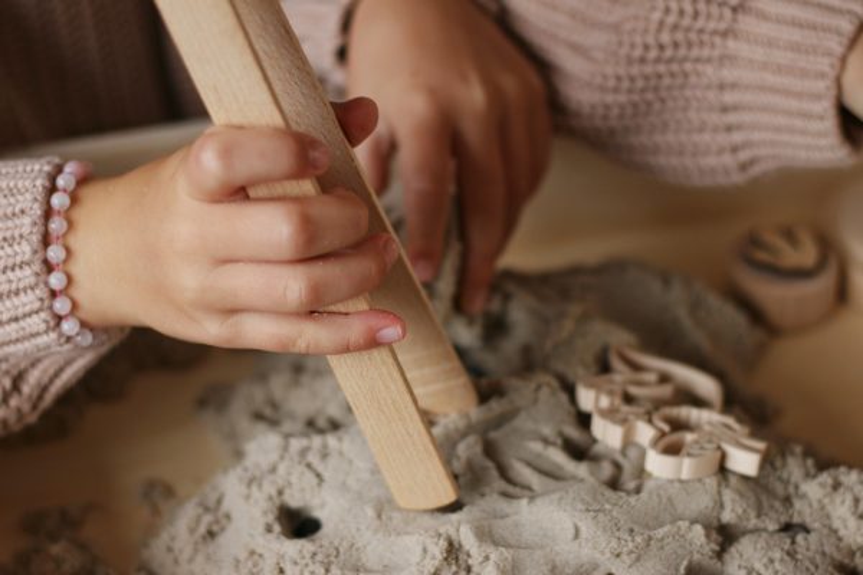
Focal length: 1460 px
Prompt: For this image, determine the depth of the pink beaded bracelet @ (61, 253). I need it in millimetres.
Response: About 433 mm

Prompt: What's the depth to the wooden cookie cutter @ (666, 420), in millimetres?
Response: About 466 mm

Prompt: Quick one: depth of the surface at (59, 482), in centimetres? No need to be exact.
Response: About 52 cm

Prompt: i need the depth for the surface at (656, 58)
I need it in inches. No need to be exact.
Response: About 21 in

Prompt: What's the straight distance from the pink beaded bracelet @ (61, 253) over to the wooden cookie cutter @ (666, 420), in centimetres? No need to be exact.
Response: About 20 cm

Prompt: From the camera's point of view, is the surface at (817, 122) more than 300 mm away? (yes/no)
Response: Yes

